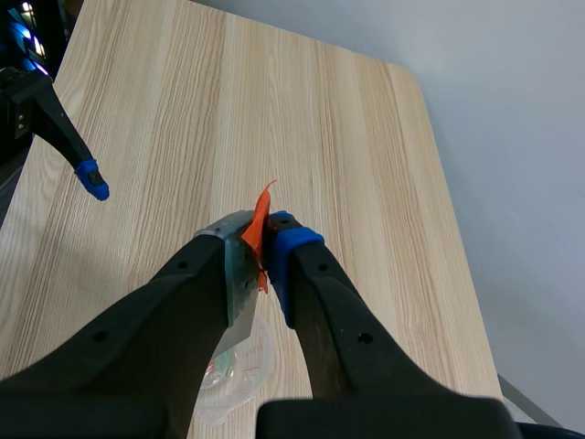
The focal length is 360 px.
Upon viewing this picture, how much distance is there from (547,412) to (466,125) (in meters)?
1.14

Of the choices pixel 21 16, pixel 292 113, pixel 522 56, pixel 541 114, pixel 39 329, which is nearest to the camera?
pixel 39 329

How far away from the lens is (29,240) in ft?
1.17

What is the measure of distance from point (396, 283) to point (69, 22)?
100.1 cm

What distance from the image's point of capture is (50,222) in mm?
371

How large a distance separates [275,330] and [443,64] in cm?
59.4

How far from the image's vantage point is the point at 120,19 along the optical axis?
51.9 cm

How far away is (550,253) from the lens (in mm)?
830

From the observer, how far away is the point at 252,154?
19.69 inches

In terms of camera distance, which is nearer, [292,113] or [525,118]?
[292,113]

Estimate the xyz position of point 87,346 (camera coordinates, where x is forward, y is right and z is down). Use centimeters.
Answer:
(6.0, -3.6, 2.2)

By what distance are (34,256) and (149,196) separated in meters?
0.13

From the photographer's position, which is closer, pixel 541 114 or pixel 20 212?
pixel 20 212

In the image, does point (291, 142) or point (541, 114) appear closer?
point (291, 142)

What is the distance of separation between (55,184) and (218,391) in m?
0.28

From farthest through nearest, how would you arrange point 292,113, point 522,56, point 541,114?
1. point 541,114
2. point 522,56
3. point 292,113

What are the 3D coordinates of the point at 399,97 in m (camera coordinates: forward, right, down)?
(0.678, 0.194, -0.229)

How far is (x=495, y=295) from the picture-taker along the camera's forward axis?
1015mm

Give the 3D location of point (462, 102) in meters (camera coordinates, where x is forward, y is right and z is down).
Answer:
(0.718, 0.331, -0.232)

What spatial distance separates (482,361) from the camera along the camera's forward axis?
0.49 m

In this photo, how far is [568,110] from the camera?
630mm

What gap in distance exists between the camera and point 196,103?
0.50 meters

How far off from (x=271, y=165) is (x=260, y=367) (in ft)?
0.86
